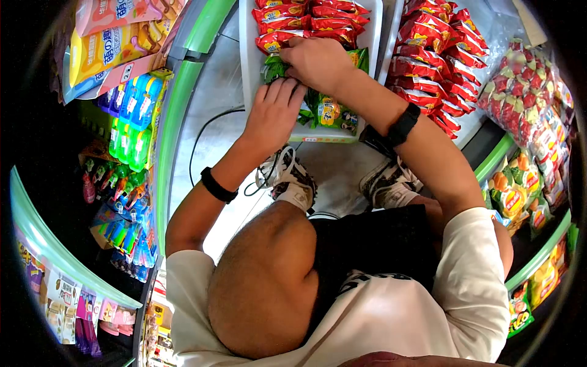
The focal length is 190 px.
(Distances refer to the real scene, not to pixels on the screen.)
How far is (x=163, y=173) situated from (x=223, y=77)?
27.3cm

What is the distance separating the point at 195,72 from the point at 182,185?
0.460 metres

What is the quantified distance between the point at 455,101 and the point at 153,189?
0.703m

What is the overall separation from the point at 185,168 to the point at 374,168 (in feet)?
2.013

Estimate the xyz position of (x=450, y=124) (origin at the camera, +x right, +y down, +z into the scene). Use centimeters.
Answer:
(33.2, -12.2, 29.3)

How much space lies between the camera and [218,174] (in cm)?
31.5

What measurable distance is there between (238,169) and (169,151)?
183 millimetres

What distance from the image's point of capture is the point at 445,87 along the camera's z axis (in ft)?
0.787

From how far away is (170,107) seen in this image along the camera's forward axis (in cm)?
26.1

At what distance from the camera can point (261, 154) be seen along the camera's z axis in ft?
1.075

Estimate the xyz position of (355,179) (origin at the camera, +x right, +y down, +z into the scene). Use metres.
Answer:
(0.189, -0.005, 0.592)

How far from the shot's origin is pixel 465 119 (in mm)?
417

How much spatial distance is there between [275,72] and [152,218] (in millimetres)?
533

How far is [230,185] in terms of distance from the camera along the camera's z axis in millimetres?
322

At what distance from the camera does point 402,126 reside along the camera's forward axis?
0.214m

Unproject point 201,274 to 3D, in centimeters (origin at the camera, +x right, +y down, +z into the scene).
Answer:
(-12.5, 12.3, 20.1)

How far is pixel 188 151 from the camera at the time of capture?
19.93 inches

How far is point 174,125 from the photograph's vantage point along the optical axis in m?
0.300
